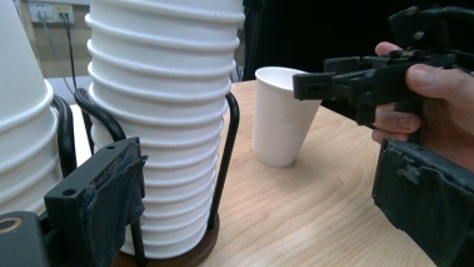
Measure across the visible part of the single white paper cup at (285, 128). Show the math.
Actual span ≈ 13.0 cm
Opposite edges: (284, 166), (289, 68)
Span in the image = √((289 - 284)² + (166 - 68)²) = 98 px
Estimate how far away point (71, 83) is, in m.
1.430
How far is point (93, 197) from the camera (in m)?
0.069
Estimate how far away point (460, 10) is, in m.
0.206
